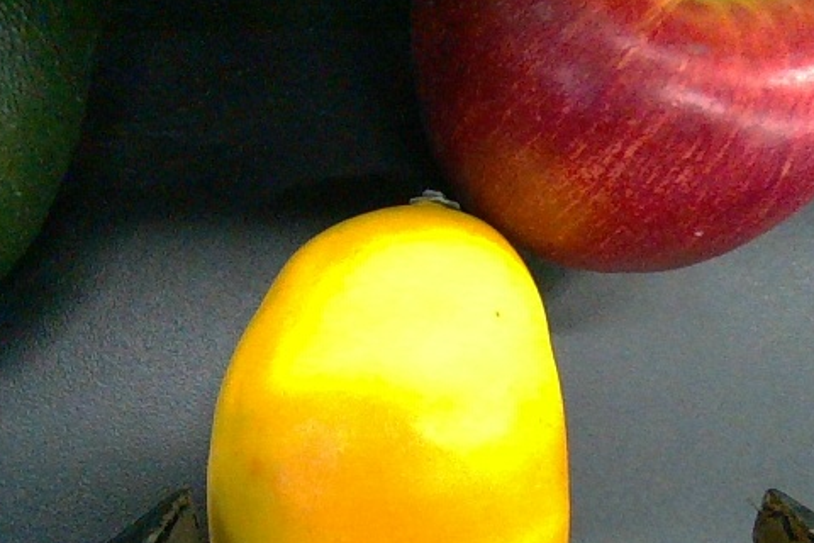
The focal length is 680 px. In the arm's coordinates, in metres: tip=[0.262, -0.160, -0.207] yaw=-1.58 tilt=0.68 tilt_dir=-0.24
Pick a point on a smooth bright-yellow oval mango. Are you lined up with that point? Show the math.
Smooth bright-yellow oval mango: pixel (390, 484)
Going straight down, the gripper lands at: (462, 507)
Offset right in the picture ≈ -0.012 m
Offset up in the picture ≈ 0.004 m
Picture right, in the arm's axes = (cos(yaw), sin(yaw)) = (cos(-1.58), sin(-1.58)) = (-0.009, -1.000)
Picture up, in the arm's axes = (-sin(yaw), cos(yaw)) = (1.000, -0.009)
Move = offset right × picture right + offset up × picture up = -0.012 × (-0.009, -1.000) + 0.004 × (1.000, -0.009) = (0.004, 0.012) m
Target = tip + move = (0.262, -0.160) + (0.004, 0.012) = (0.266, -0.148) m
Distance to move = √(0.004² + 0.012²) = 0.013 m
Lined up (within 0.02 m)? 0.013 < 0.02, so yes
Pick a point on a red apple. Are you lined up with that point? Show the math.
Red apple: pixel (663, 92)
Going straight down, the gripper lands at: (462, 507)
Offset right in the picture ≈ 0.019 m
Offset up in the picture ≈ 0.052 m
Picture right, in the arm's axes = (cos(yaw), sin(yaw)) = (cos(-1.58), sin(-1.58)) = (-0.009, -1.000)
Picture up, in the arm's axes = (-sin(yaw), cos(yaw)) = (1.000, -0.009)
Move = offset right × picture right + offset up × picture up = 0.019 × (-0.009, -1.000) + 0.052 × (1.000, -0.009) = (0.052, -0.019) m
Target = tip + move = (0.262, -0.160) + (0.052, -0.019) = (0.314, -0.179) m
Distance to move = √(0.052² + (-0.019)²) = 0.055 m
Lined up (within 0.02 m)? 0.055 ≥ 0.02, so no
